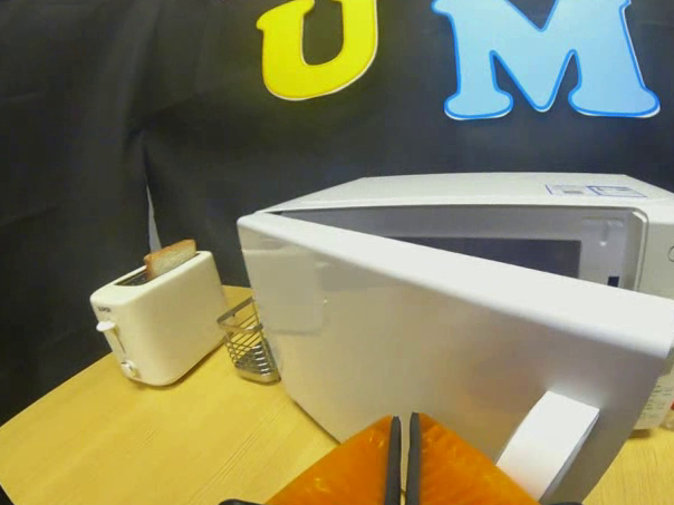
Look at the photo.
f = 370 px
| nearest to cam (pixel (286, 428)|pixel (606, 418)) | pixel (606, 418) |
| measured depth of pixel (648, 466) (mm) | 171 |
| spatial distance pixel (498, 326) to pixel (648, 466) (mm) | 282 |
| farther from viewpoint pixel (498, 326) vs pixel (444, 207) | pixel (444, 207) |
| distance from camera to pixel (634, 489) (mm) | 157 |
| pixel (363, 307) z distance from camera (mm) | 176 |
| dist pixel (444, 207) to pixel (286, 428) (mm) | 303 |
